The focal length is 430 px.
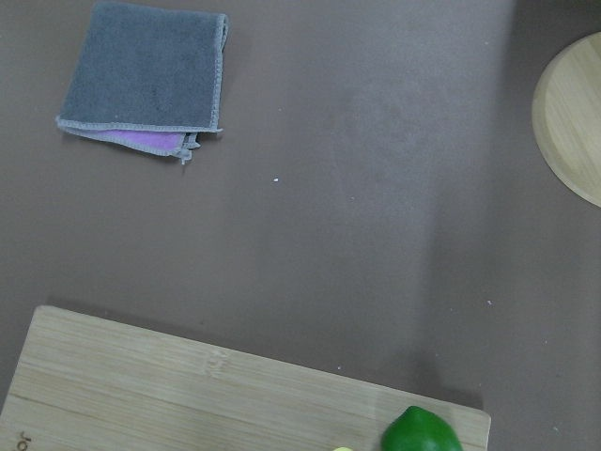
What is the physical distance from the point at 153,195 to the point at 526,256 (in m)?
0.290

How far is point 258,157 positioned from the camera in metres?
0.350

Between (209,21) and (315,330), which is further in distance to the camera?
(209,21)

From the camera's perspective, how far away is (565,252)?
0.317 m

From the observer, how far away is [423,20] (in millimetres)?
365

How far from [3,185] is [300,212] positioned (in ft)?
0.826

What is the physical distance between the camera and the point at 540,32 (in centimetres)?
35.4

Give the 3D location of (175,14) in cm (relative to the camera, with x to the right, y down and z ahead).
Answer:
(-10.8, -17.9, 37.0)

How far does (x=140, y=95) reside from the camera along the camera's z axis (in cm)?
35.9

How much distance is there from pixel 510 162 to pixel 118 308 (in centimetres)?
32.1

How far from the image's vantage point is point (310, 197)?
340 millimetres

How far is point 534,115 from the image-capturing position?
33.7 cm

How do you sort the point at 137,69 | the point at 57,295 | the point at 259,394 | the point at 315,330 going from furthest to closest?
1. the point at 137,69
2. the point at 57,295
3. the point at 315,330
4. the point at 259,394

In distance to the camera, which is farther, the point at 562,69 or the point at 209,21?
the point at 209,21

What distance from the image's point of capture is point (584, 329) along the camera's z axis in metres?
0.305

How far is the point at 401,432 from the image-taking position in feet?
0.827

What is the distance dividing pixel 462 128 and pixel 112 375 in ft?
1.051

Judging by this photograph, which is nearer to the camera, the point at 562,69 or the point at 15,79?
the point at 562,69

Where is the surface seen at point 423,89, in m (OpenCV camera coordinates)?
(0.098, -0.109, 0.351)

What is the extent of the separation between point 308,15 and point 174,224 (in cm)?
21.1

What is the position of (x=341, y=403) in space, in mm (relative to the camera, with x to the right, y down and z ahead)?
(27, 120, 292)

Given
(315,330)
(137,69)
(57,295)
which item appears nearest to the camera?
(315,330)

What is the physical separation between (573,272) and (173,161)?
31.7cm
